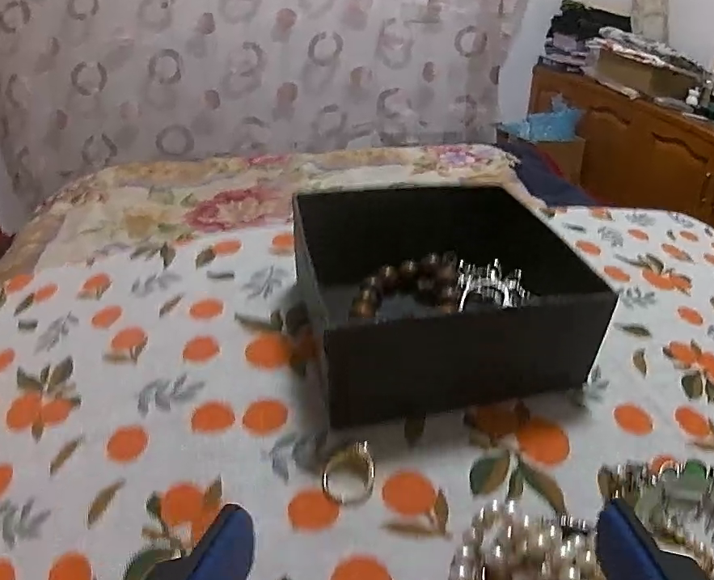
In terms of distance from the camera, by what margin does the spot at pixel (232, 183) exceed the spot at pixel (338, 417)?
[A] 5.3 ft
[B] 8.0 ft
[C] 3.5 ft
[C]
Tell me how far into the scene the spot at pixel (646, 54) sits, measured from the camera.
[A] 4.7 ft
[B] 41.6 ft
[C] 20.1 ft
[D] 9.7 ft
[A]
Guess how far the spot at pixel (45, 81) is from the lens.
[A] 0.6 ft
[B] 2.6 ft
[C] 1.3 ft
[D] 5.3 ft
[D]
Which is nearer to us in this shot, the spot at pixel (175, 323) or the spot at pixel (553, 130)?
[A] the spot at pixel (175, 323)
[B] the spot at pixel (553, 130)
[A]
